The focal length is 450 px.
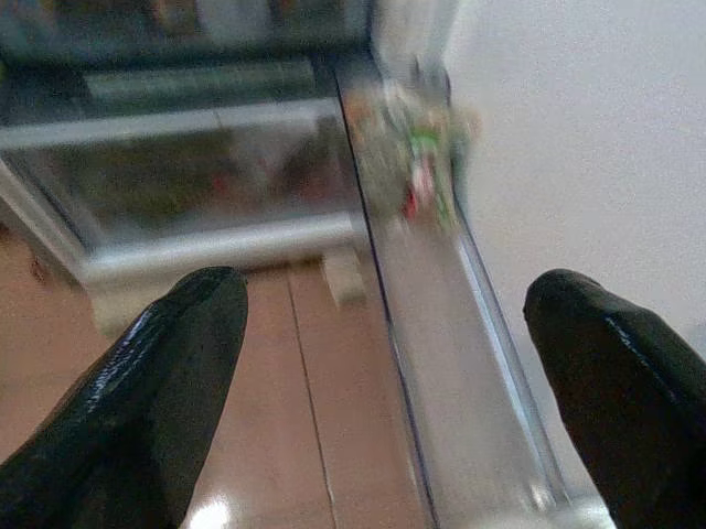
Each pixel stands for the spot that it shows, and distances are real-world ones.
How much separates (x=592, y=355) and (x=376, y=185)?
328 millimetres

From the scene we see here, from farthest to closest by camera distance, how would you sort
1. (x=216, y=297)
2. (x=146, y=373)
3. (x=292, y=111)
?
(x=292, y=111) → (x=216, y=297) → (x=146, y=373)

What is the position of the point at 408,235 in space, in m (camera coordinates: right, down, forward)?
(0.050, -0.022, 0.405)

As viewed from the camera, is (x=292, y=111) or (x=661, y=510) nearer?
(x=661, y=510)

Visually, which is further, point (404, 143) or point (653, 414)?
point (404, 143)

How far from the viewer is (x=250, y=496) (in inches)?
26.67

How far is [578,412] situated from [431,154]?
33.5 centimetres

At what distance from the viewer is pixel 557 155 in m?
0.303

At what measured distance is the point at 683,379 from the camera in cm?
6.2

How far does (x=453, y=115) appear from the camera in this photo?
1.351 feet

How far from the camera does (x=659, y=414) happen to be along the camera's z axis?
6.4cm

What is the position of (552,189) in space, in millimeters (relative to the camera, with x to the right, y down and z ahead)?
(141, -50, 315)

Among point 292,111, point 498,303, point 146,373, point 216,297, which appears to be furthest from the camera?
point 292,111

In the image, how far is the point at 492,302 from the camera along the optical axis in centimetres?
38.4

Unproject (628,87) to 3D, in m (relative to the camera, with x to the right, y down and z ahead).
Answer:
(0.150, -0.094, 0.243)

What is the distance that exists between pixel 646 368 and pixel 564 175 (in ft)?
0.869

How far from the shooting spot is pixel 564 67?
0.284 meters

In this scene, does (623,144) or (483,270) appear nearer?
(623,144)

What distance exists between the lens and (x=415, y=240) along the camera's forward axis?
40.4cm

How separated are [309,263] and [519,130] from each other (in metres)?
0.583

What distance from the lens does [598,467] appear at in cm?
7.8

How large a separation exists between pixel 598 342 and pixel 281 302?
78.0 cm

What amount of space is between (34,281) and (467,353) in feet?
2.688
